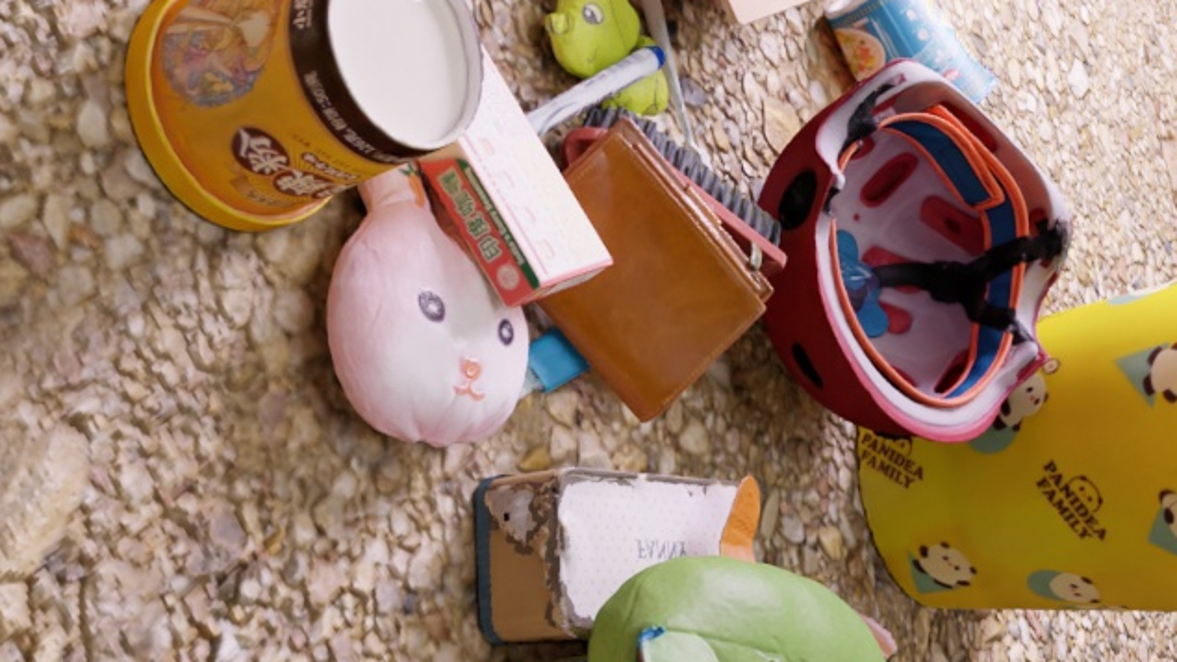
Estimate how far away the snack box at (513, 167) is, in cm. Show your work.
Edges: (483, 60), (610, 265)
Real span ≈ 11.9 cm
Span in pixels = √((610 - 483)² + (265 - 60)²) = 241 px
Focal length ≈ 1700 px
Depth = focal length · real span / span in pixels = 1700 · 11.9 / 241 = 83.9 cm
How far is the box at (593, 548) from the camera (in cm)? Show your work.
Edges: (472, 530), (760, 518)
Real span ≈ 15.1 cm
Span in pixels = √((760 - 472)² + (530 - 518)²) = 288 px
Depth = focal length · real span / span in pixels = 1700 · 15.1 / 288 = 89.1 cm
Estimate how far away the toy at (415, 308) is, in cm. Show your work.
Edges: (400, 169), (400, 441)
Real span ≈ 13.0 cm
Span in pixels = 441 - 169 = 272 px
Depth = focal length · real span / span in pixels = 1700 · 13.0 / 272 = 81.2 cm
